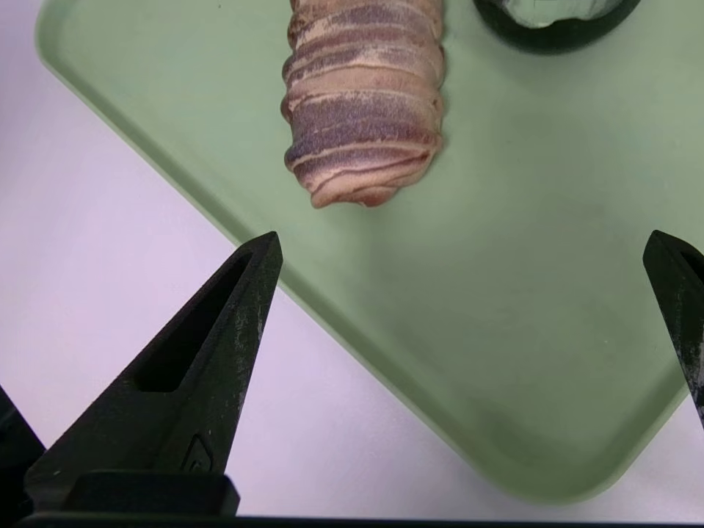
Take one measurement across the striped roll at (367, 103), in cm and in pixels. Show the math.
True size ≈ 6.6 cm
Edge pixels: (282, 103), (443, 103)
Apparent size = 443 - 282 = 161 px
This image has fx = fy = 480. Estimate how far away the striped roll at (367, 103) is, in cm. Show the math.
Depth = focal length * true size / apparent size = 480 * 6.6 / 161 = 19.7 cm
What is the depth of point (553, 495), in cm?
17.9
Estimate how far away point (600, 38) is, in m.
0.208
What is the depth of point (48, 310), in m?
0.251
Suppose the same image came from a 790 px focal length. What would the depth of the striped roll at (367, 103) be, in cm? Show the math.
Depth = focal length * true size / apparent size = 790 * 6.6 / 161 = 32.4 cm
